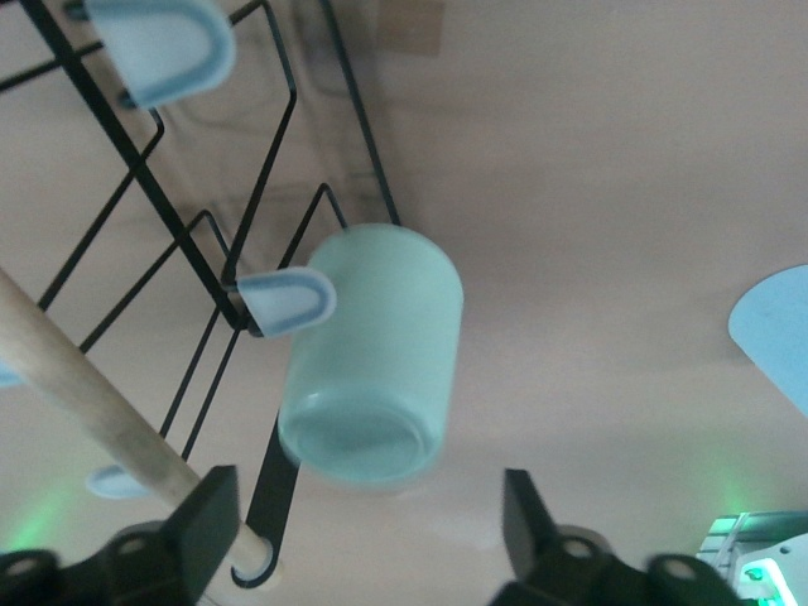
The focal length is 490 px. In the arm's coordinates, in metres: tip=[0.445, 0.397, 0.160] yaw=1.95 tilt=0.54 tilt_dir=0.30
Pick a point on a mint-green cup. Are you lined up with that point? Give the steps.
Mint-green cup: at (371, 371)
Spot straight below the gripper: (378, 439)
Gap right in the image ≈ -0.002 m
Gap up in the image ≈ 0.025 m
Image right, in the arm's axes = (cos(yaw), sin(yaw)) = (cos(1.95), sin(1.95)) = (-0.370, 0.929)
Image up, in the arm's axes = (-sin(yaw), cos(yaw)) = (-0.929, -0.370)
Move = gap right × image right + gap up × image up = -0.002 × (-0.370, 0.929) + 0.025 × (-0.929, -0.370) = (-0.022, -0.011) m
Target = tip + move = (0.445, 0.397) + (-0.022, -0.011) = (0.423, 0.386) m
Distance to move = √((-0.022)² + (-0.011)²) = 0.025 m
Lined up (within 0.02 m)? 0.025 ≥ 0.02, so no
